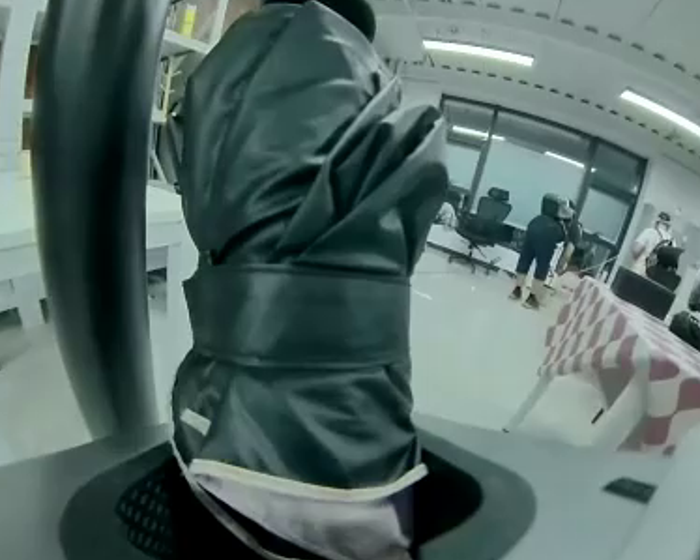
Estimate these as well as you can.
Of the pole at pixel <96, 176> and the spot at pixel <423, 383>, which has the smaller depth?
The pole at pixel <96, 176>
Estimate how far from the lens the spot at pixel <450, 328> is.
2.08 m
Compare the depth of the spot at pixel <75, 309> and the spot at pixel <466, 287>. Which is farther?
The spot at pixel <466, 287>
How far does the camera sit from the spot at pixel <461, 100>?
4.01 m
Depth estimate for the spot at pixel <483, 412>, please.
1.30 m
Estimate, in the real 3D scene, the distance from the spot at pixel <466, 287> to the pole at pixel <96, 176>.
3.34 m
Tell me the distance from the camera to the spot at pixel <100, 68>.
0.06 m
